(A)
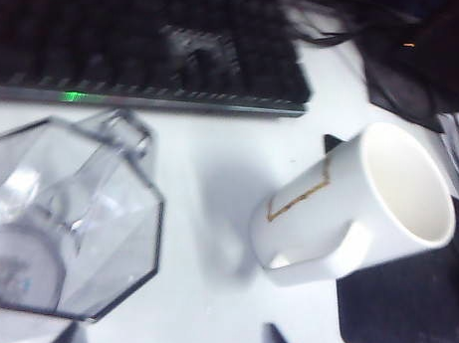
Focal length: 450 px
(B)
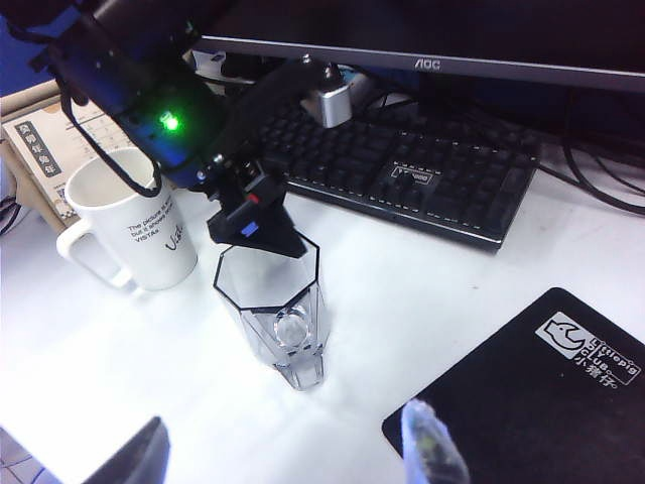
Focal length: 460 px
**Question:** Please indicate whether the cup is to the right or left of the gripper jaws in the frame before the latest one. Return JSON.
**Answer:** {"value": "right"}

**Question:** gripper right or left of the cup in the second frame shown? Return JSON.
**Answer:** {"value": "right"}

